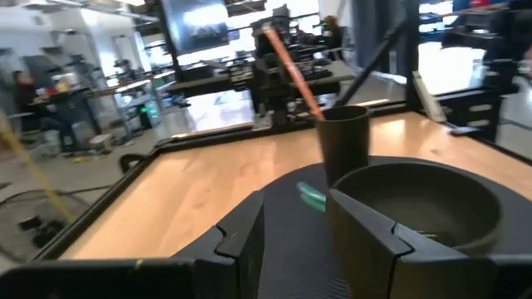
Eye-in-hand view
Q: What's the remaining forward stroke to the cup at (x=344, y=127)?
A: Approximately 23.3 cm
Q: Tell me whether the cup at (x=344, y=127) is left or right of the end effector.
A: Right
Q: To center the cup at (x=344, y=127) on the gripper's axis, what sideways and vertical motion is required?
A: Right 8.5 cm / down 3.1 cm
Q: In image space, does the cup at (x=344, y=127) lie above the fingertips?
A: Yes
